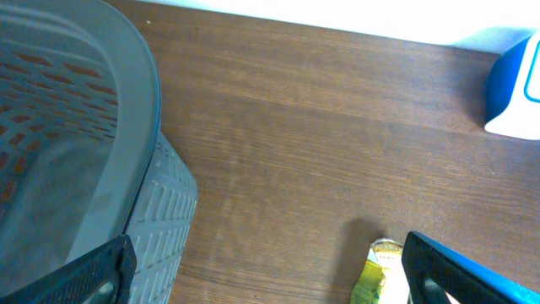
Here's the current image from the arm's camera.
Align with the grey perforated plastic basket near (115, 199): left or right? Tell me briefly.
Easy: left.
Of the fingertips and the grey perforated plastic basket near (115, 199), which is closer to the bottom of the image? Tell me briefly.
The fingertips are nearer the bottom of the image than the grey perforated plastic basket near (115, 199).
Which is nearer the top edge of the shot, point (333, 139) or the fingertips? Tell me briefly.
Point (333, 139) is nearer the top of the shot than the fingertips.
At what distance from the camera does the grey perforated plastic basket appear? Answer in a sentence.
The depth is 12.0cm.
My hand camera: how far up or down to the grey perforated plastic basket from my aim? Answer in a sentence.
Go 0.1cm up.
